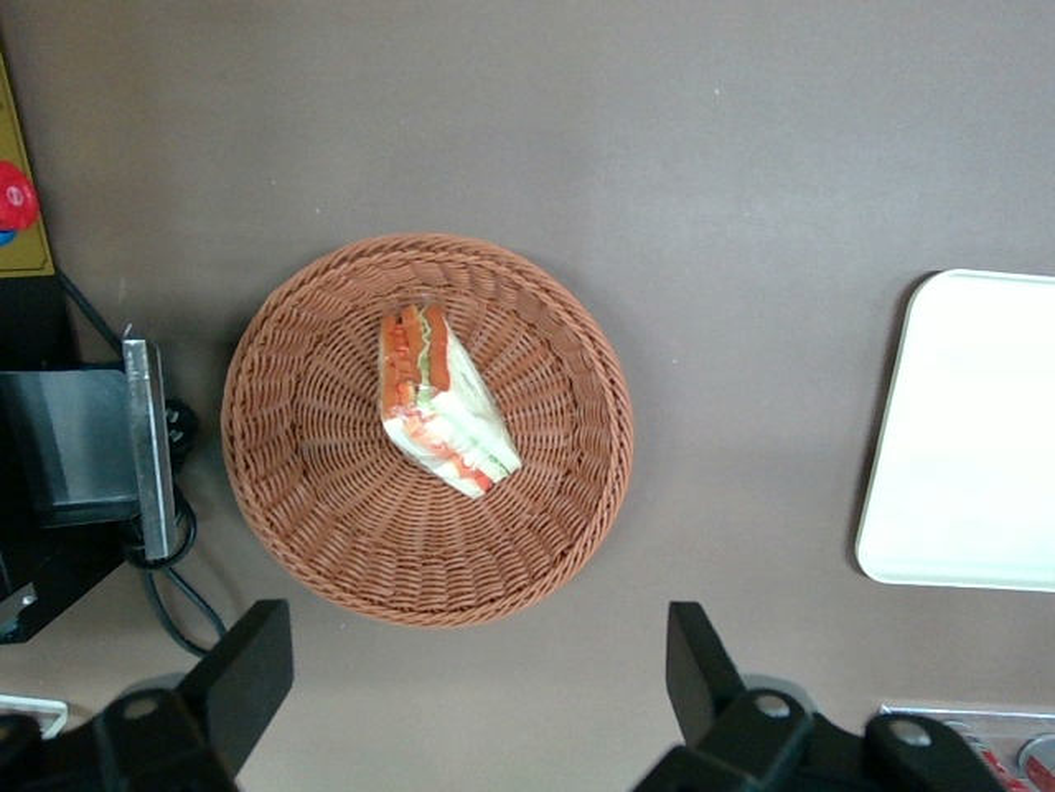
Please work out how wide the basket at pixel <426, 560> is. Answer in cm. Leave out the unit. 29.2
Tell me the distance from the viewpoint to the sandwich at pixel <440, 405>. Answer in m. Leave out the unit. 0.372
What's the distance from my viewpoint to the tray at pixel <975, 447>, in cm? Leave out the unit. 53.0
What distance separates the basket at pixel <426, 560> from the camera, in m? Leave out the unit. 0.522
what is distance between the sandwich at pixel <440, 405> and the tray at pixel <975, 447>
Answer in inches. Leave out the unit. 17.8
